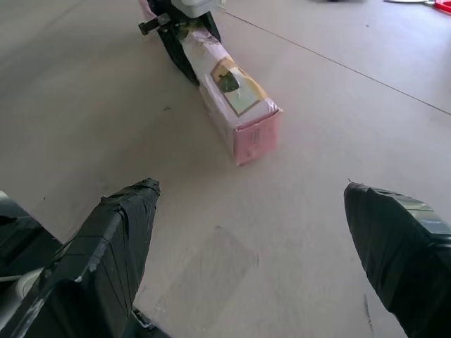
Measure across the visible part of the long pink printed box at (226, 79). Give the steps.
Actual size ~ 15.0 cm
Edges: (198, 28), (267, 152)
Apparent size = sqrt((267 - 198)**2 + (152 - 28)**2) = 142 px
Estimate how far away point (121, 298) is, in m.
0.07
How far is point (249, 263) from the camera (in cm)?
22.5
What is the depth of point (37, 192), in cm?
25.4
